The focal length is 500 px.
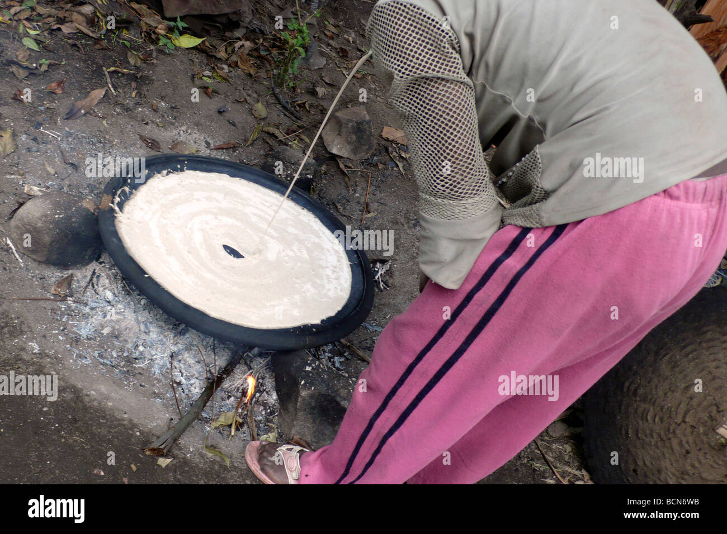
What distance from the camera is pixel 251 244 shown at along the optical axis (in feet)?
8.04

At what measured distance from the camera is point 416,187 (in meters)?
3.89

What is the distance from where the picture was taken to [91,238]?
2309 millimetres

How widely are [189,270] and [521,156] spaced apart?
146cm

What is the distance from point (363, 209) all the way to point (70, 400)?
218 centimetres

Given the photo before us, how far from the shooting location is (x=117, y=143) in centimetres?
284

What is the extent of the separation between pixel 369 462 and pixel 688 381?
5.58 feet

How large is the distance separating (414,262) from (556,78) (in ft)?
7.77

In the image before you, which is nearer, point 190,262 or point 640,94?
point 640,94

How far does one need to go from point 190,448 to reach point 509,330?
5.11 ft

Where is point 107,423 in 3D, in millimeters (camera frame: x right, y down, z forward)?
(-1080, 661, 2100)

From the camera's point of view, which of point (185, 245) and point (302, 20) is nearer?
point (185, 245)

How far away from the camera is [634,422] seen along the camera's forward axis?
255 cm

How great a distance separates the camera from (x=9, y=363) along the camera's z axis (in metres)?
2.05

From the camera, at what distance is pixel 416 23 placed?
3.96 ft

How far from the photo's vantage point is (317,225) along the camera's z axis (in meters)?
2.73

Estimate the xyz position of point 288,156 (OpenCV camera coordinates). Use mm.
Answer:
(-502, -740, 3326)

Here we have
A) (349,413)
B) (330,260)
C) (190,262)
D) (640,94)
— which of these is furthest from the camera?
(330,260)

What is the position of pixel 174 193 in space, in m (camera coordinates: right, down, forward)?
(-0.91, -0.35, 2.39)

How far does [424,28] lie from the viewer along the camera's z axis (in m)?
1.20

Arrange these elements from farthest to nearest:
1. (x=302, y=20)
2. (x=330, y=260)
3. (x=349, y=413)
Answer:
(x=302, y=20) > (x=330, y=260) > (x=349, y=413)

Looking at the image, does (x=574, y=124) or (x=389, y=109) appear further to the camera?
(x=389, y=109)

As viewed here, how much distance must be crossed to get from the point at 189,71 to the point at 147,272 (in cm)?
200
